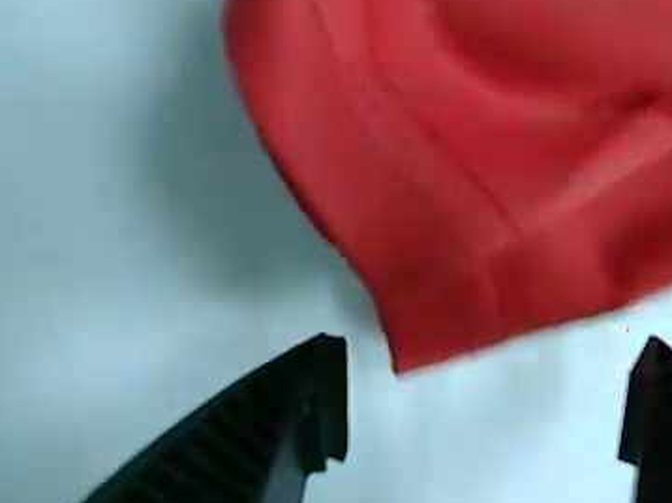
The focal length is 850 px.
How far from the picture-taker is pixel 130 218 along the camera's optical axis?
146 millimetres

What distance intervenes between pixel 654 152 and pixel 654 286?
0.022 meters

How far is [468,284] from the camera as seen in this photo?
0.449 ft

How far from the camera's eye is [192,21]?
0.434 feet

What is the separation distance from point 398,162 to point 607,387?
6.1cm

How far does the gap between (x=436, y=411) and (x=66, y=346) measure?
6.8cm

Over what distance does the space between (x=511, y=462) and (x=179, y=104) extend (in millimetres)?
89

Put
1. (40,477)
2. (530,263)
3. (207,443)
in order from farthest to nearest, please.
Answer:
(40,477), (530,263), (207,443)

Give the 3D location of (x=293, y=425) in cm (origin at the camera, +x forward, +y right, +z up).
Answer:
(11.4, -0.6, -2.3)

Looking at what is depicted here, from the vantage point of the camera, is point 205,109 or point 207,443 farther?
point 205,109

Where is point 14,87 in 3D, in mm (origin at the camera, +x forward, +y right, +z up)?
(140, -52, 27)

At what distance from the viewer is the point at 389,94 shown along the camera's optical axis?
122 mm

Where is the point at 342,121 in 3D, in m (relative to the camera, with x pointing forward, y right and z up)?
(0.124, 0.001, 0.019)

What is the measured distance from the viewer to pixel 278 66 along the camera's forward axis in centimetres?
11.9

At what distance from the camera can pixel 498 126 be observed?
0.126m

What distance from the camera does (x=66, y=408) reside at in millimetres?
161

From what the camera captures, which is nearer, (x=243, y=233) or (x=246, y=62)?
(x=246, y=62)

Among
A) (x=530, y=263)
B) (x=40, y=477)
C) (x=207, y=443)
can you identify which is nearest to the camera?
(x=207, y=443)

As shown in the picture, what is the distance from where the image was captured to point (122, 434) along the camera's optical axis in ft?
0.534

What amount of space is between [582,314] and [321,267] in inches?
1.78

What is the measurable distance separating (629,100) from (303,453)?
0.070 m

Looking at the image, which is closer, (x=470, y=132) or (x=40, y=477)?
(x=470, y=132)

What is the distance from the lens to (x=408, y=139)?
12.5 cm
